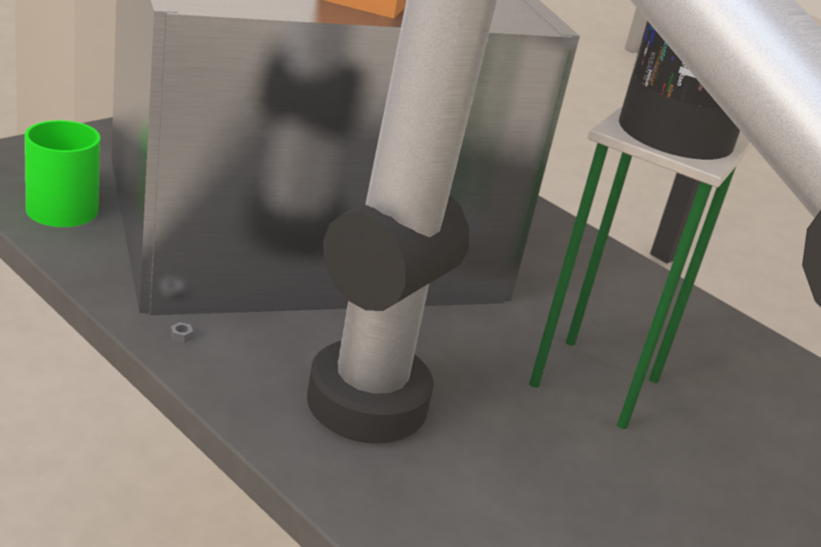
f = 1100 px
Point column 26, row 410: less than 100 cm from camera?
No.
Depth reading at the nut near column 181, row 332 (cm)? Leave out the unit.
89.2
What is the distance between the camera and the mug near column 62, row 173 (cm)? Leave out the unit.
98.4
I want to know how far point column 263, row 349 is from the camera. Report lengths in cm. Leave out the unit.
90.6
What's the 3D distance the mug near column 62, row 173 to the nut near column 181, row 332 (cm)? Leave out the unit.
20.9
